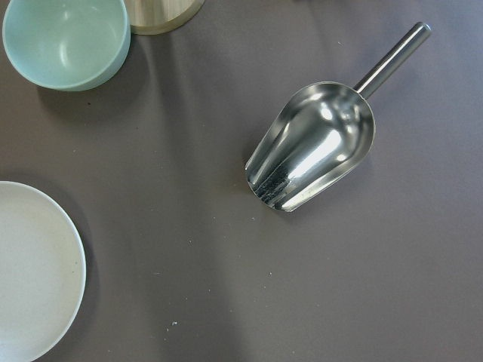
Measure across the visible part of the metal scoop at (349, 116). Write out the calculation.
True size ~ 8.3 cm
Endpoints: (308, 85), (374, 135)
Apparent size = sqrt((374 - 308)**2 + (135 - 85)**2) = 83 px
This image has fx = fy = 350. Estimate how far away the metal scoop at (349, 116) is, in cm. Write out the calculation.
Distance = focal length * true size / apparent size = 350 * 8.3 / 83 = 35.0 cm
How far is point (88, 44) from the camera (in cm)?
40.7
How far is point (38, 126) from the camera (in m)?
0.41
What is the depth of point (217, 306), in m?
0.38
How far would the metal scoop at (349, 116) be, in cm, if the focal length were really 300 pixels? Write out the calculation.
Distance = focal length * true size / apparent size = 300 * 8.3 / 83 = 30.0 cm
